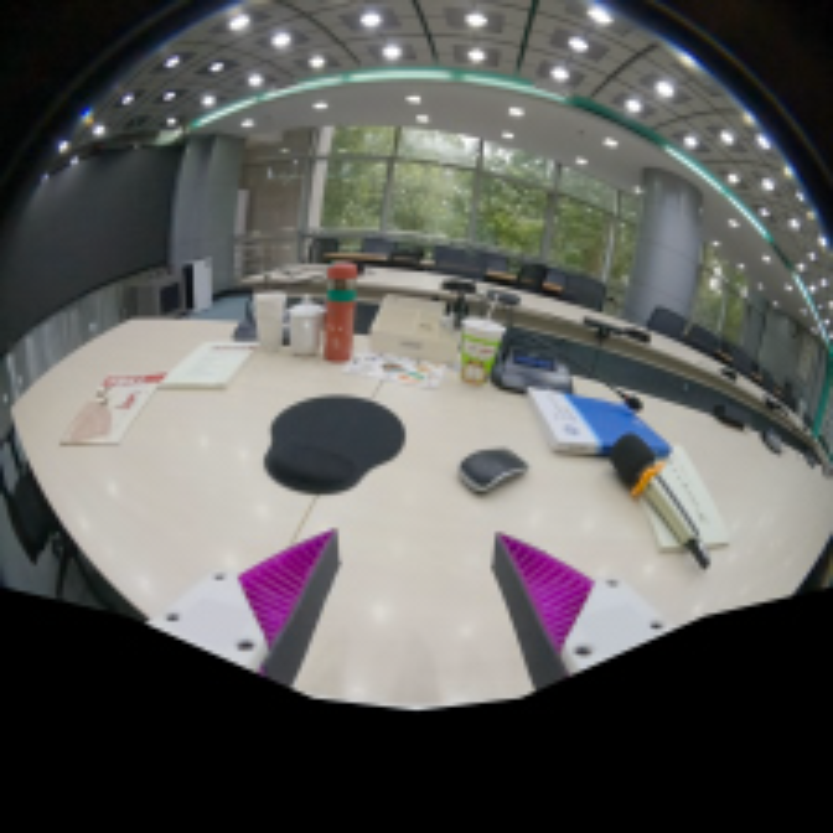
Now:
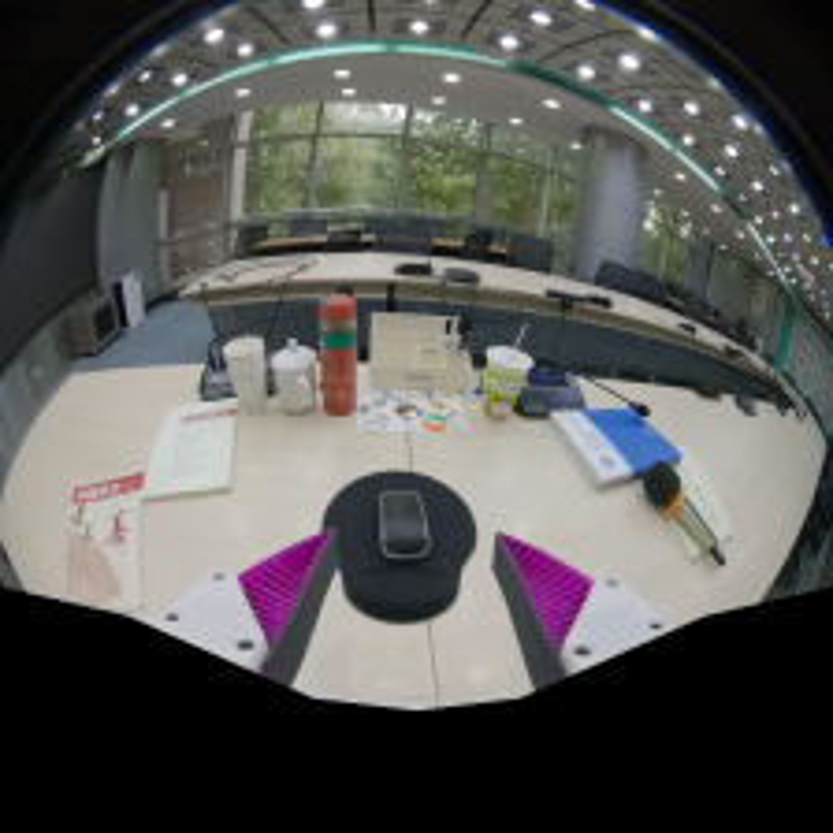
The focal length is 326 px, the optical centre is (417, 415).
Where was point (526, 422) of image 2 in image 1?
[501, 392]
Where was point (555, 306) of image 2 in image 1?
[593, 335]
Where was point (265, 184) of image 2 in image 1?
[347, 202]
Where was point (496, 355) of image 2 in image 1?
[471, 322]
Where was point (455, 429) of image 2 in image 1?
[427, 384]
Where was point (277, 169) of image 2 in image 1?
[358, 189]
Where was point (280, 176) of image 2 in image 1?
[362, 197]
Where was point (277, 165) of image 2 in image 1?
[358, 185]
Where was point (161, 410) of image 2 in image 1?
[198, 344]
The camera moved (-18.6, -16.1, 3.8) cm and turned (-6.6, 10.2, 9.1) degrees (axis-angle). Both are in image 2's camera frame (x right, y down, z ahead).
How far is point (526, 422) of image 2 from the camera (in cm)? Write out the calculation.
Same point in image 1: (501, 392)
Lens distortion: small
With the camera's turn undone = (501, 392) rotated by (6.6, -10.2, -9.1) degrees = (435, 347)
Parallax in x = 435 - 526 = -91 px
Pixels from centre = 435 - 417 = 18 px
Depth = (focal length * move right - pixels from centre * move ahead) / parallax = (326 * (-18.6) - 18 * 3.8) / (-91) = (-6063.6 - 68.4) / (-91) = -6132 / (-91) = 67.4 cm
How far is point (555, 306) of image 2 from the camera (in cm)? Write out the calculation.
Same point in image 1: (593, 335)
Lens distortion: too large to triangulate
Depth ≈ 172.2 cm
